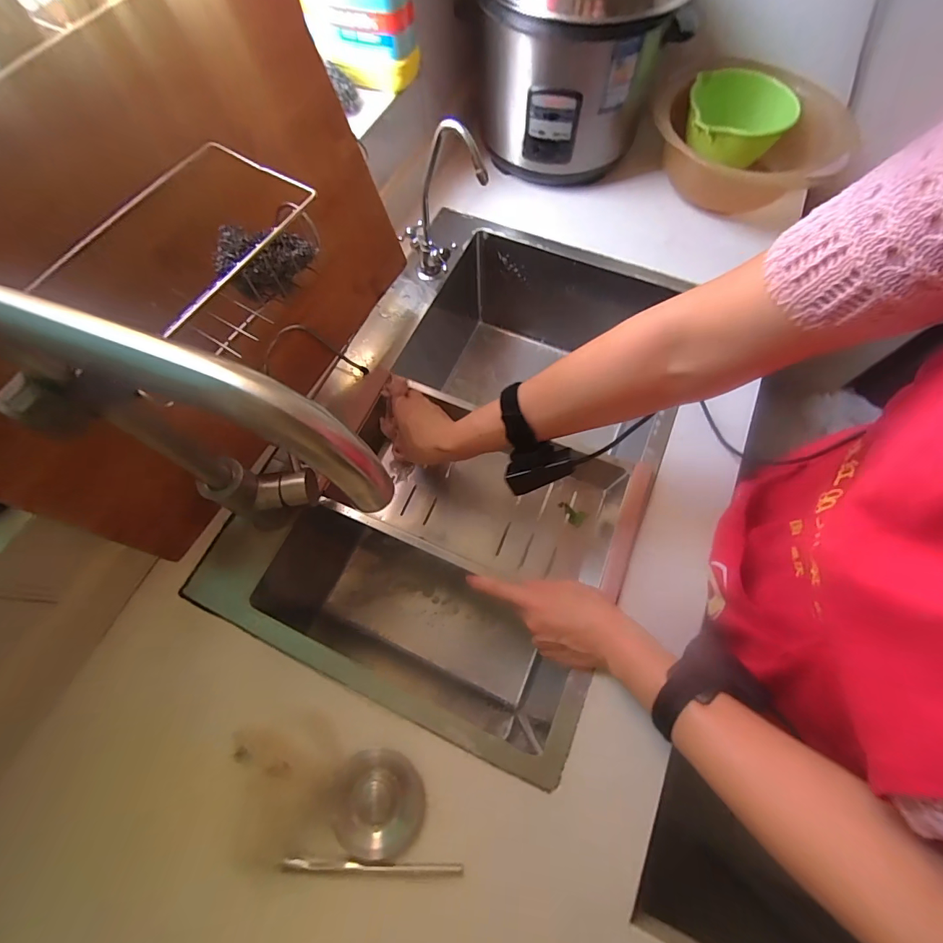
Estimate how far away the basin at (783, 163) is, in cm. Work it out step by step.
Edge pixels: (656, 128), (856, 128)
Physical size ~ 32.1 cm
Size in pixels = 856 - 656 = 200 px
Focal length ~ 420 px
Distance from the camera = focal length * physical size / size in pixels = 420 * 32.1 / 200 = 67.4 cm
